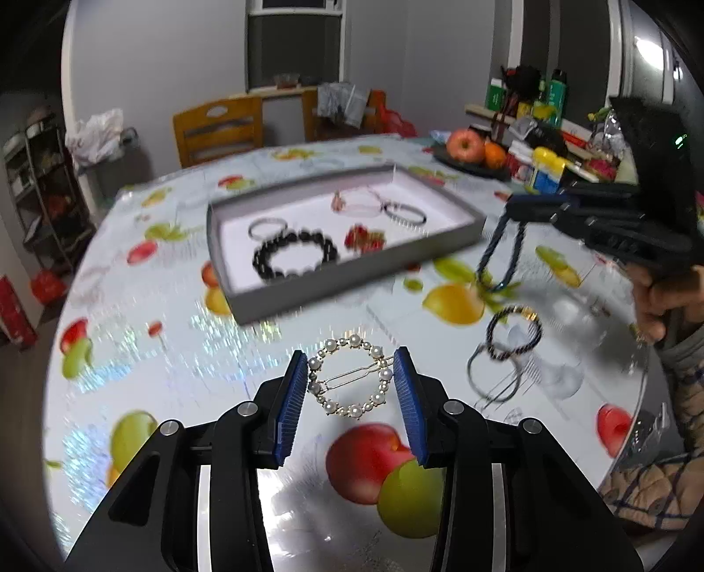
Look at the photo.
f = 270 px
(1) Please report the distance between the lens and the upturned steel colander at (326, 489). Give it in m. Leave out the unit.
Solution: no upturned steel colander in this image
(2) distance camera pixel (489, 285)
Give it in m. Leave out the unit.
Solution: 0.251
(3) Pixel (184, 389) — depth? Give it in m. Leave out the unit.
Solution: 0.163
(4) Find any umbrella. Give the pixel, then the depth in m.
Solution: no umbrella in this image
